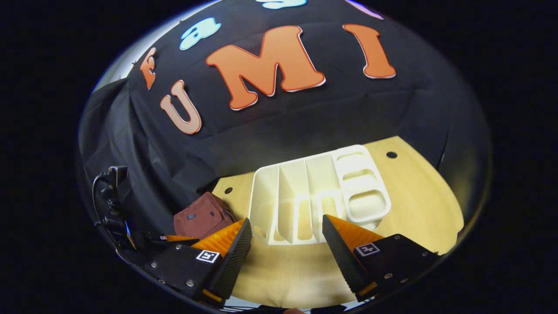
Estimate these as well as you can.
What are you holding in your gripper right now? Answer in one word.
Nothing
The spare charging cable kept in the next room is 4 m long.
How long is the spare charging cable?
The spare charging cable is 4 m long.
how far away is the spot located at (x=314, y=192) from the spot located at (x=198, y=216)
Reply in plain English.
Roughly 52.9 centimeters.
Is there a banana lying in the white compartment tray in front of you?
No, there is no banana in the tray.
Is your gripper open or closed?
My gripper is open.
